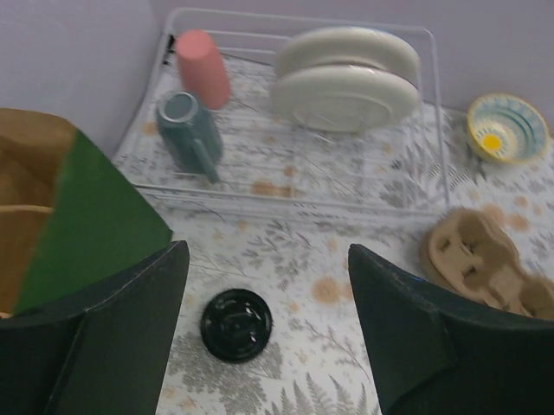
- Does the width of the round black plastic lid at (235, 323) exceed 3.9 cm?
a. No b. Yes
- b.
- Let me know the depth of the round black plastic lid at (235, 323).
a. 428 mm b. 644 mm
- a.
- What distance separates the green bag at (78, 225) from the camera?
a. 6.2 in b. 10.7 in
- b.
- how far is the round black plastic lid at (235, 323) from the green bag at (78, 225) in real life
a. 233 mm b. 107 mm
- a.
